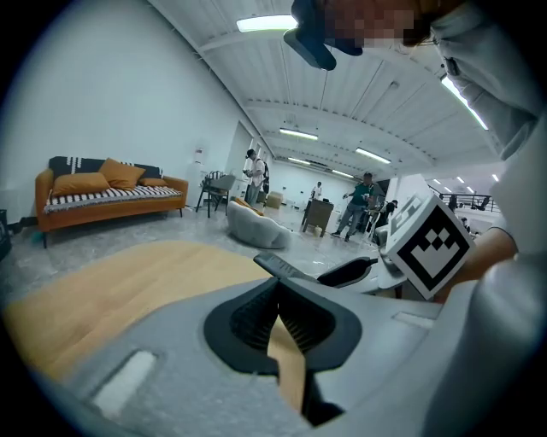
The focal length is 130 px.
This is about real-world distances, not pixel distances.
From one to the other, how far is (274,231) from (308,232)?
1624 mm

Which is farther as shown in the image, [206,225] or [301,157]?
[301,157]

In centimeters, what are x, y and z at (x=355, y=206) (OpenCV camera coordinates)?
(187.5, -21.1, 273.2)

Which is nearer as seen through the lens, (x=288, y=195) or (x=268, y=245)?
(x=268, y=245)

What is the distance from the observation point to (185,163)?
2037mm

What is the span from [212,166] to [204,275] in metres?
3.136

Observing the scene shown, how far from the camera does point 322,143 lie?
4.161 meters

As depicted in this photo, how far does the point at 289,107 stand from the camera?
2.570m

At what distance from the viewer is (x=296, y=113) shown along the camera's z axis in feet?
8.576

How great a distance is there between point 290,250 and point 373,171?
17.487 feet

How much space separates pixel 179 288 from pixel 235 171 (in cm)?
418.8

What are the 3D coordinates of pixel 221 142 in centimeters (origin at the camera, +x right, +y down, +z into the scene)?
(-130.7, -179.4, 283.7)

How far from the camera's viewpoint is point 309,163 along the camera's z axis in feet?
15.690

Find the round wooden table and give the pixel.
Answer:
(120, 273)

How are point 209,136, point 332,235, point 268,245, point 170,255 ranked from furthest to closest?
1. point 332,235
2. point 209,136
3. point 268,245
4. point 170,255

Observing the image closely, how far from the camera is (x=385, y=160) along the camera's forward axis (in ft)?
10.012

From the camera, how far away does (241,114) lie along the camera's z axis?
3.118 meters

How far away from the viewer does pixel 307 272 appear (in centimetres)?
122.4
